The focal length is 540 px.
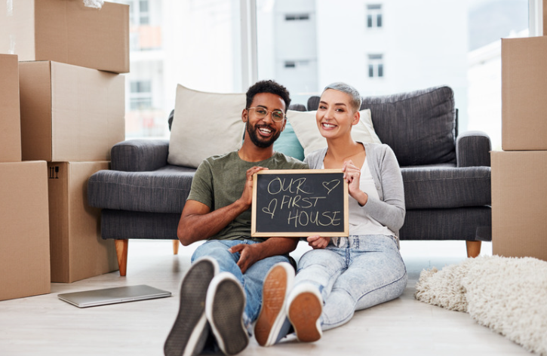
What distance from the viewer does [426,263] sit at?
2.69m

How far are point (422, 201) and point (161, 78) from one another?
90.0 inches

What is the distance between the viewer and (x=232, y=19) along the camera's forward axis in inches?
145

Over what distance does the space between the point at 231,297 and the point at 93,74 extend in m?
1.63

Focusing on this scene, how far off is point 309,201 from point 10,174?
1.12 meters

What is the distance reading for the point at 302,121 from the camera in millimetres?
2607

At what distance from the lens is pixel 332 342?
1.42 metres

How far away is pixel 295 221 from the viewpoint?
1824mm

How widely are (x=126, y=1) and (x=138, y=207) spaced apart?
2092 millimetres

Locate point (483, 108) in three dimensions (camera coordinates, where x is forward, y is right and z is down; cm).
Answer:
(339, 132, -44)

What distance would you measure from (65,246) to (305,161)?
108 cm

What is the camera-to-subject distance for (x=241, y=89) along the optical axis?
12.0ft

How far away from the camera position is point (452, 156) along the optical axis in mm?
2684

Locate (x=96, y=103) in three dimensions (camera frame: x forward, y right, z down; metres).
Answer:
(2.51, -0.83, -0.35)

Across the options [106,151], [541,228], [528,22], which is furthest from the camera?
[528,22]

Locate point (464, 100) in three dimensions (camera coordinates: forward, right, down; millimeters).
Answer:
(3402, 1208, -490)

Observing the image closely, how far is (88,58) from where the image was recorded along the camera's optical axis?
2.48 metres

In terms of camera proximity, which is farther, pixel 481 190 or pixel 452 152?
pixel 452 152

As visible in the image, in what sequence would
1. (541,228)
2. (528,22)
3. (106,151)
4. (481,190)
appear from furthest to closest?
(528,22), (106,151), (481,190), (541,228)

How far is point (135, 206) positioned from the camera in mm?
2312

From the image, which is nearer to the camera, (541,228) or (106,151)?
(541,228)

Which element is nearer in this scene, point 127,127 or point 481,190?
point 481,190

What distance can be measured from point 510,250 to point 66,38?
2020mm
